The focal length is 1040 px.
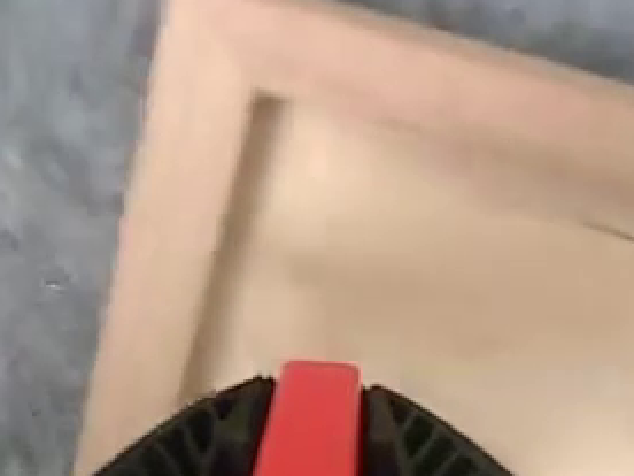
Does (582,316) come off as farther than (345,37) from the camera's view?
Yes

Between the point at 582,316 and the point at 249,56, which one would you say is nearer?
the point at 249,56

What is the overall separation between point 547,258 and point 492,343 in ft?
0.05

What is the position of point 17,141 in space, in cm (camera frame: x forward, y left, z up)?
(13.3, 3.8, 1.2)

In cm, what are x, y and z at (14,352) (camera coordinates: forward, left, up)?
(14.4, 4.1, -1.6)

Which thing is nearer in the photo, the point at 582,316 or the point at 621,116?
the point at 621,116

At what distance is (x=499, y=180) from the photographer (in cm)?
12.7

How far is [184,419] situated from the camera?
0.378ft

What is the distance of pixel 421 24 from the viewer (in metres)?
0.12

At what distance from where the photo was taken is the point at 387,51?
111mm

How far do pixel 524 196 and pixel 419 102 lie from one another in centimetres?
2.2

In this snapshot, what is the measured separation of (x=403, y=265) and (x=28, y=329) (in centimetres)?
5.1

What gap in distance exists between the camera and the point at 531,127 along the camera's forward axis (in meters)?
0.11

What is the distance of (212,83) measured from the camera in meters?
0.11

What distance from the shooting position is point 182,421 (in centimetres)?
11.5

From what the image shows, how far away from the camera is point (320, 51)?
11.2 cm

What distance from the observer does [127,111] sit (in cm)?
13.0

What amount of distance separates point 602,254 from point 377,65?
40 millimetres

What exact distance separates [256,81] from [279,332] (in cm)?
3.9

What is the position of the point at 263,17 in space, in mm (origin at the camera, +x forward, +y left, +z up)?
(110, 6, 23)
